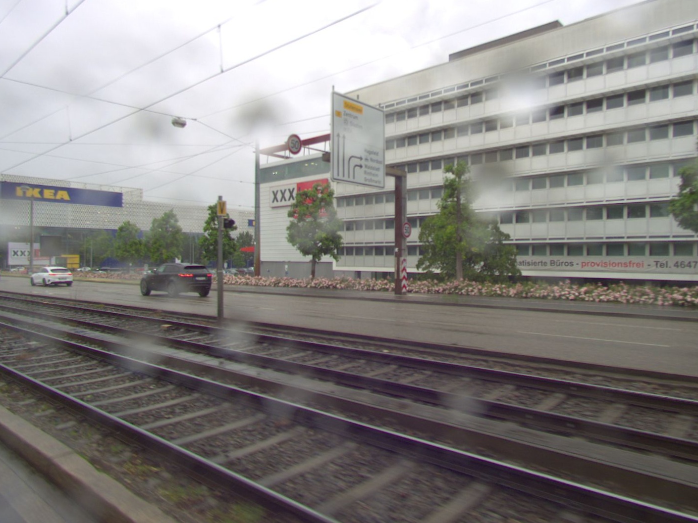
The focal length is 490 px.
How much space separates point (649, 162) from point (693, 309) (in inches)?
1222

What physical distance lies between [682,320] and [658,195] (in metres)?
34.8

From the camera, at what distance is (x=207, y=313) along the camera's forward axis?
16.8 meters

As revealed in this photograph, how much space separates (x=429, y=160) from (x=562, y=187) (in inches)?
629

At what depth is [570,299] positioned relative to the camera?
66.2ft

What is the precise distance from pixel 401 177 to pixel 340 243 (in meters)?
9.51

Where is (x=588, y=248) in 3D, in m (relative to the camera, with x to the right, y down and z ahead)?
(23.29, -1.22, 47.90)

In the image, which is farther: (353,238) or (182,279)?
(353,238)

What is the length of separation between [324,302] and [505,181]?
37146 millimetres

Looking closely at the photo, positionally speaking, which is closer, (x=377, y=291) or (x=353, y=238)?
(x=377, y=291)

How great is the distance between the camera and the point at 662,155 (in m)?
43.5

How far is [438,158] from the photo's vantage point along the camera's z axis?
191 feet

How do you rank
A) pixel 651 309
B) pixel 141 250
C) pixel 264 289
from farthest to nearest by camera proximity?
pixel 141 250 > pixel 264 289 > pixel 651 309

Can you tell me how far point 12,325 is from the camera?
13992 millimetres

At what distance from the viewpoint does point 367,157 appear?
20869 mm

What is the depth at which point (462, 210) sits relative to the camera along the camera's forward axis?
25.1 m

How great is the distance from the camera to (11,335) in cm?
1209

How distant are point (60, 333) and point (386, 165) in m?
14.2

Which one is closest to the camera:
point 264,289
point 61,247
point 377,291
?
point 377,291

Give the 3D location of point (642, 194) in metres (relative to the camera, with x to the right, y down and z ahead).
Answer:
(26.68, -5.91, 44.58)

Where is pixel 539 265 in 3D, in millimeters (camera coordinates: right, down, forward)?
(19743, 398, 51191)

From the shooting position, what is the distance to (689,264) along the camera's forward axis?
42237 millimetres

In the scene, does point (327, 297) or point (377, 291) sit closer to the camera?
point (327, 297)
